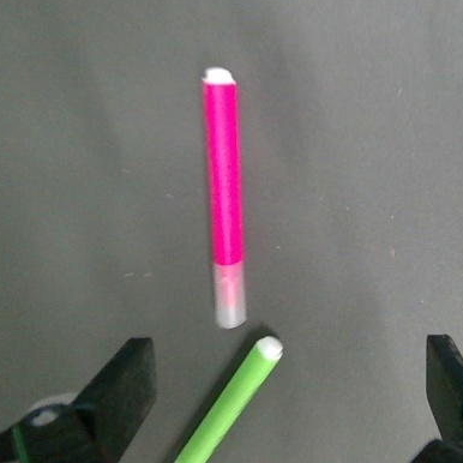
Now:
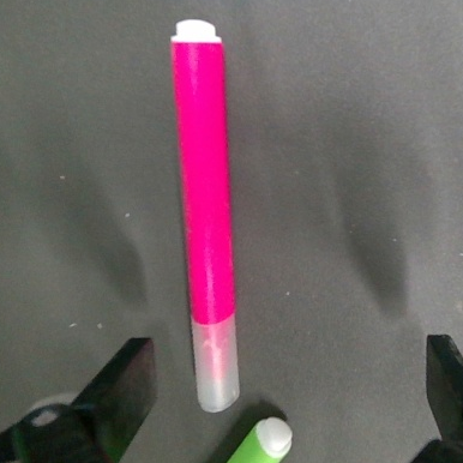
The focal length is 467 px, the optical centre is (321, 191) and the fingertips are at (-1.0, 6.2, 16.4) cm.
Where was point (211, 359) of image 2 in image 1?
[227, 290]
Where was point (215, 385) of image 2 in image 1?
[229, 309]
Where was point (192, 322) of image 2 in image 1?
[213, 264]
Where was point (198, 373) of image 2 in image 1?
[216, 301]
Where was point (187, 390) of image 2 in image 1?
[208, 312]
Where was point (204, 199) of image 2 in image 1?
[224, 182]
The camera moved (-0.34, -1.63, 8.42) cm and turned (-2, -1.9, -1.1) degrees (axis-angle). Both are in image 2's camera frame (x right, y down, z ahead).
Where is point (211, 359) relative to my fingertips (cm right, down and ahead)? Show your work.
In image 1: (227, 290)
Lens distortion: small
Corrected for the turn = (227, 290) rotated by (2, 1.9, 1.1) degrees = (242, 271)
Parallax in y = 271 - 359 = -88 px
Pixels from centre = 271 - 191 = 80 px
Depth = (focal length * move down - pixels from centre * move ahead) / parallax = (467 * (-1.63) - 80 * 8.42) / (-88) = (-761.21 - 673.6) / (-88) = -1434.81 / (-88) = 16.3 cm
Right of the camera = (x - centre x) * depth / focal length = (211 - 321) * 16.3 / 467 = -3.8 cm
Down from the camera = (y - centre y) * depth / focal length = (359 - 191) * 16.3 / 467 = 5.9 cm
From the fingertips = (right, down, depth) - fingertips = (-3.8, 5.9, 16.3) - (-1.0, 6.2, 16.4) = (-2.8, -0.3, -0.1) cm
Between the fingers? maybe
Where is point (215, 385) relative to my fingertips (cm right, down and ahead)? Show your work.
In image 1: (229, 309)
Lens distortion: small
Corrected for the turn = (229, 309) rotated by (2, 1.9, 1.1) degrees = (244, 290)
Parallax in y = 290 - 385 = -95 px
Pixels from centre = 290 - 191 = 99 px
Depth = (focal length * move down - pixels from centre * move ahead) / parallax = (467 * (-1.63) - 99 * 8.42) / (-95) = (-761.21 - 833.58) / (-95) = -1594.79 / (-95) = 16.8 cm
Right of the camera = (x - centre x) * depth / focal length = (215 - 321) * 16.8 / 467 = -3.8 cm
Down from the camera = (y - centre y) * depth / focal length = (385 - 191) * 16.8 / 467 = 7.0 cm
From the fingertips = (right, down, depth) - fingertips = (-3.8, 7.0, 16.8) - (-1.0, 6.2, 16.4) = (-2.8, 0.8, 0.4) cm
Between the fingers? maybe
